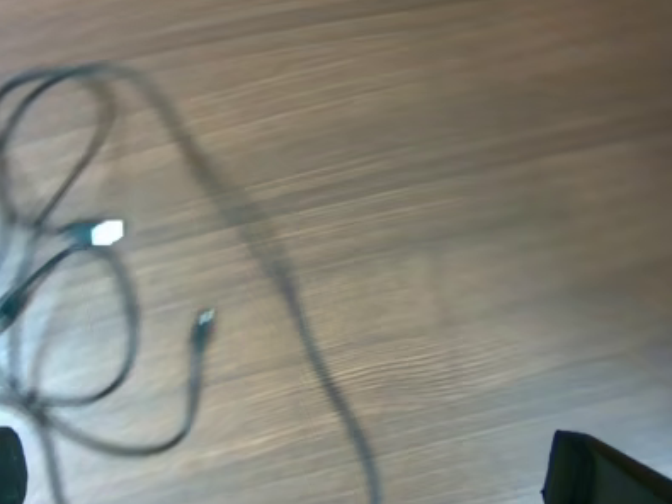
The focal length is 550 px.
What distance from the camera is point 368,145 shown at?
0.388 metres

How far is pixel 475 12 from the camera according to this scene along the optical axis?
15.87 inches

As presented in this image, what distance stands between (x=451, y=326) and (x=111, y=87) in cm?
28.7

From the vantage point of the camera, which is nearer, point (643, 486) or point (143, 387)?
point (643, 486)

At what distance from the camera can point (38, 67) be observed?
37.1 centimetres

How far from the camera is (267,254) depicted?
14.76 inches

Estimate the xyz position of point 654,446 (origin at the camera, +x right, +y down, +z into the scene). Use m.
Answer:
(0.216, 0.133, 0.389)

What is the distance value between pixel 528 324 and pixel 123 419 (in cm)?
28.2

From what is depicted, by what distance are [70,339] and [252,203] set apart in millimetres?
154

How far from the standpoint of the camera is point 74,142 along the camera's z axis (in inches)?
14.51

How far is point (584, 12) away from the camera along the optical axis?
0.411 meters

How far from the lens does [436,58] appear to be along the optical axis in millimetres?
397

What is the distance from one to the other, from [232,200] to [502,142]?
0.193m

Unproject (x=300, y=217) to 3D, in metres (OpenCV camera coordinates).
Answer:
(-0.025, -0.024, 0.379)

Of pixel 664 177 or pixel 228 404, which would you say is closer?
pixel 228 404

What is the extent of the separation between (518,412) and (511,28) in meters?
0.270

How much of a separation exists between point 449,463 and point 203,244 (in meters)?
0.223

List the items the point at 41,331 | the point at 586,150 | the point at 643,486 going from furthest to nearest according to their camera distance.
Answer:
1. the point at 586,150
2. the point at 41,331
3. the point at 643,486

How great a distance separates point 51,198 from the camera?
1.195 feet

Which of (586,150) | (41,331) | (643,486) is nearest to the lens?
(643,486)

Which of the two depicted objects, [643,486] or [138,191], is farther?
[138,191]

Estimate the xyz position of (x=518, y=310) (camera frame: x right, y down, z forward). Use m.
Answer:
(0.124, 0.040, 0.388)

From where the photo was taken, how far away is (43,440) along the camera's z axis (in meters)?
0.351
